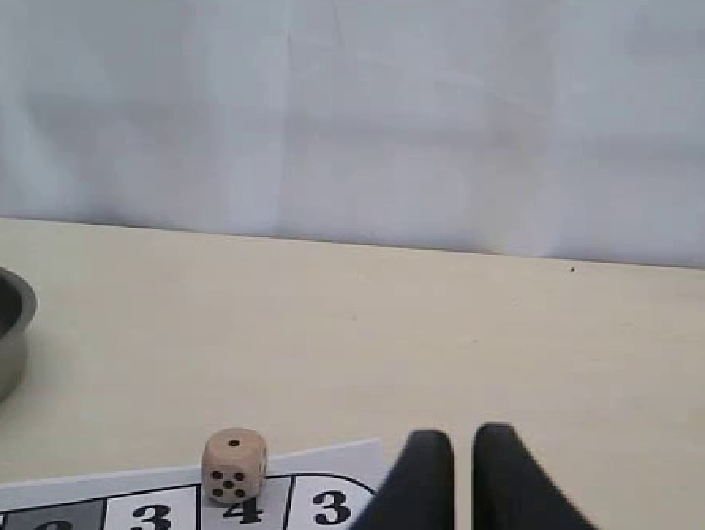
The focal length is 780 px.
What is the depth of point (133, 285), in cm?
62.3
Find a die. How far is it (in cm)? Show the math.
Location: (234, 456)
Edges: (234, 427), (234, 502)
Apparent size = 502 − 427 = 75 px
Actual size ≈ 3.9 cm
Distance from the camera = focal length × actual size ÷ apparent size = 780 × 3.9 ÷ 75 = 40.6 cm
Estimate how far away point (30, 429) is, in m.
0.46
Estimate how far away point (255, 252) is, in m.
0.70
